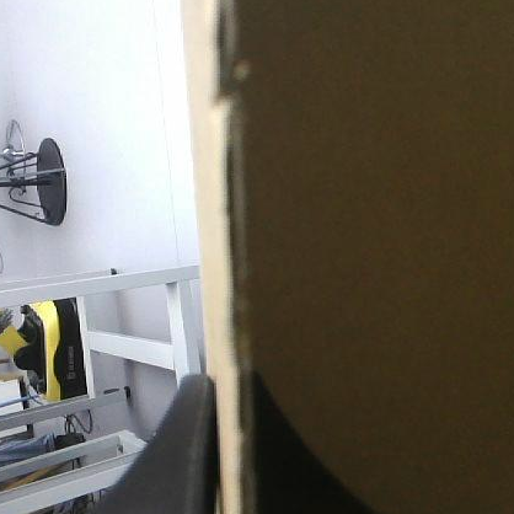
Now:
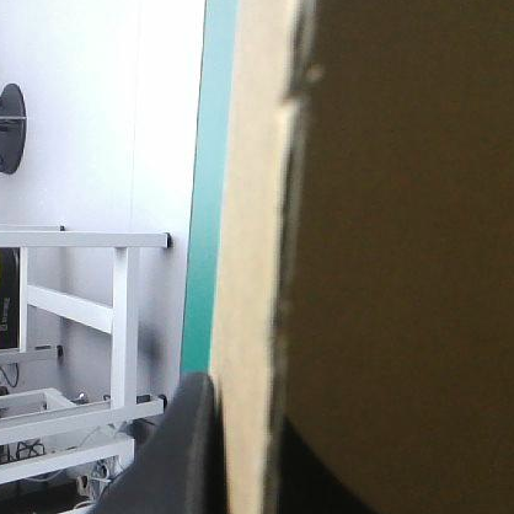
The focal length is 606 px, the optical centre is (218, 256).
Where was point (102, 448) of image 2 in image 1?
hidden
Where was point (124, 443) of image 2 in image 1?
hidden
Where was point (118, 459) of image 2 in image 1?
hidden
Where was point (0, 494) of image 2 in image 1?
out of view
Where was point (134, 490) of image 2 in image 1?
on the gripper
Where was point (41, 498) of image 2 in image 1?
out of view
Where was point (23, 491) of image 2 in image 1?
out of view
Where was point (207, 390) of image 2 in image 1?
on the gripper
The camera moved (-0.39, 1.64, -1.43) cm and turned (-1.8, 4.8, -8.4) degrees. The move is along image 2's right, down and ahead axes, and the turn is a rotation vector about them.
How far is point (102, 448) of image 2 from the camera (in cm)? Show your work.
In image 1: hidden, so can't triangulate
Depth by eye: about 190.3 cm
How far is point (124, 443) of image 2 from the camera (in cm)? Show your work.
In image 1: hidden, so can't triangulate
Depth by eye: about 191.8 cm
